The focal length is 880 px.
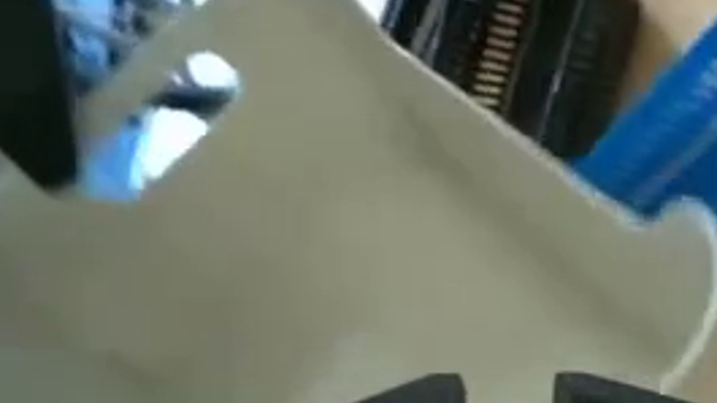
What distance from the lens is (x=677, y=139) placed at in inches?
15.72

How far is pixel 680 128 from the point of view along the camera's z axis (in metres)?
0.393

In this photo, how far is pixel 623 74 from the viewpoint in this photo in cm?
46.2

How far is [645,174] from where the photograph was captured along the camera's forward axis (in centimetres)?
41.8

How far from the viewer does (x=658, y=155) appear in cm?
40.7
